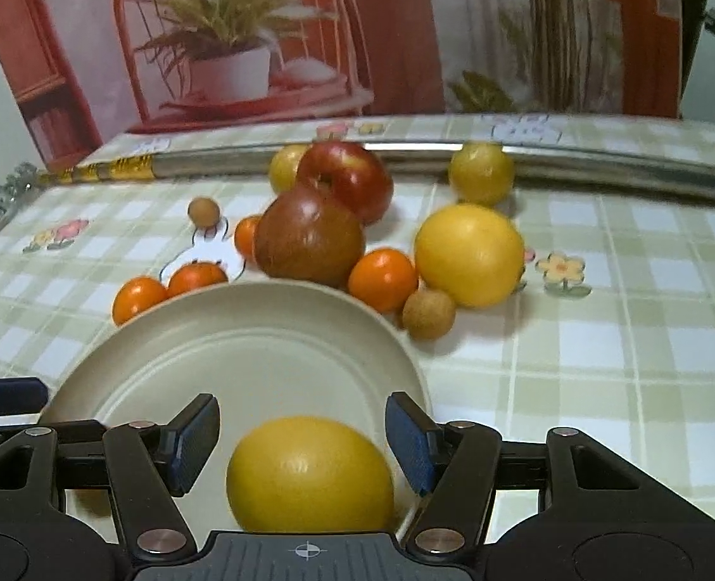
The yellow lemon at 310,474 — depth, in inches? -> 4.6
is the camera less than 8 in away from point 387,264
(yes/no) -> No
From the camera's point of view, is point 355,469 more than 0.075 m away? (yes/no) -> Yes
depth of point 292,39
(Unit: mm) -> 672
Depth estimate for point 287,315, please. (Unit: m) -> 0.273
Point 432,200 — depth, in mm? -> 369
